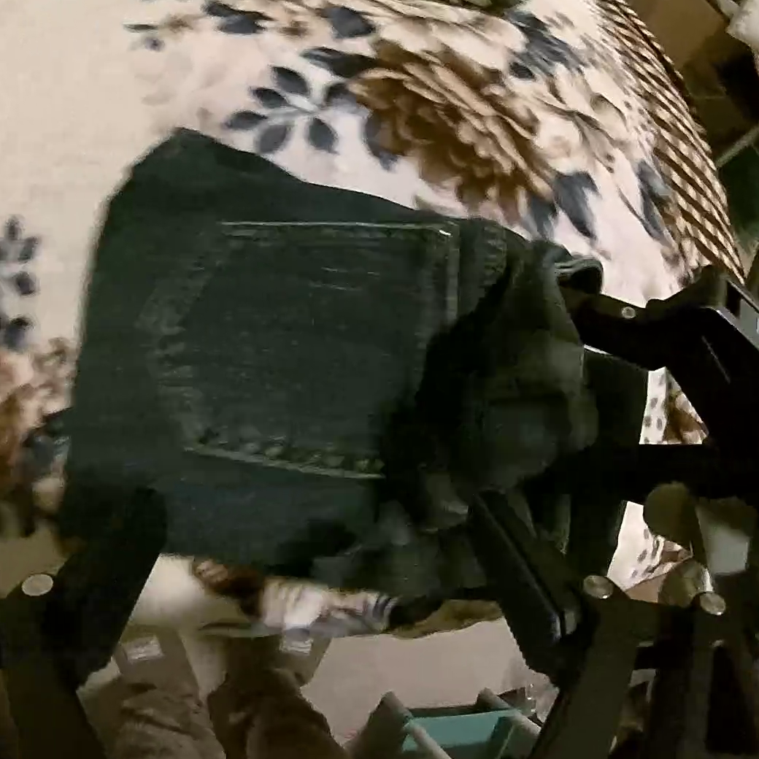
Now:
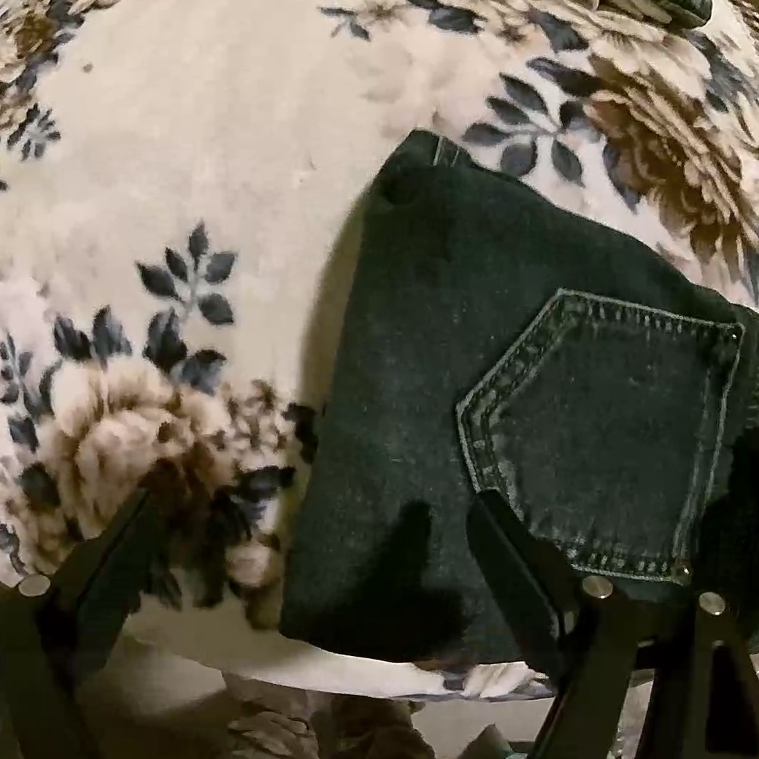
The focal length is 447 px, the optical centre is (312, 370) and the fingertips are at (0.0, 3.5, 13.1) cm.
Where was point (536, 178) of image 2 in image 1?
[287, 152]
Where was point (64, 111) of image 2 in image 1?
out of view
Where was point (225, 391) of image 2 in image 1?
[31, 350]
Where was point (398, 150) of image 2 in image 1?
[158, 143]
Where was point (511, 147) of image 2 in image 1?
[267, 128]
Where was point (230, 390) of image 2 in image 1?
[34, 349]
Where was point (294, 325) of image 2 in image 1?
[78, 292]
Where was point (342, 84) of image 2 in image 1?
[129, 91]
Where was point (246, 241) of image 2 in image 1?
[47, 228]
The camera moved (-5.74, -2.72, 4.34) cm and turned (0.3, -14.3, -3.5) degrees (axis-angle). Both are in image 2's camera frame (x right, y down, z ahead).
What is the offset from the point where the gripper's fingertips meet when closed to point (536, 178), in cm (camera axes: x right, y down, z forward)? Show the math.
Same point in image 1: (287, 152)
Lens distortion: too large to triangulate
Estimated depth ≈ 18.2 cm
Right of the camera ≈ 10.9 cm
Down from the camera ≈ -9.3 cm
From the fingertips = (right, down, depth) - fingertips = (10.9, -9.3, 18.2) - (0.0, 3.5, 13.1) = (10.9, -12.8, 5.1) cm
Between the fingers? no
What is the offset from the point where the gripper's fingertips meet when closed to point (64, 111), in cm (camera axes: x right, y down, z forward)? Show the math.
Same point in image 1: out of view, so can't triangulate
Estimated depth ≈ 19.6 cm
Right of the camera ≈ -14.3 cm
Down from the camera ≈ -15.0 cm
From the fingertips = (right, down, depth) - fingertips = (-14.3, -15.0, 19.6) - (0.0, 3.5, 13.1) = (-14.3, -18.5, 6.5) cm
Between the fingers? no
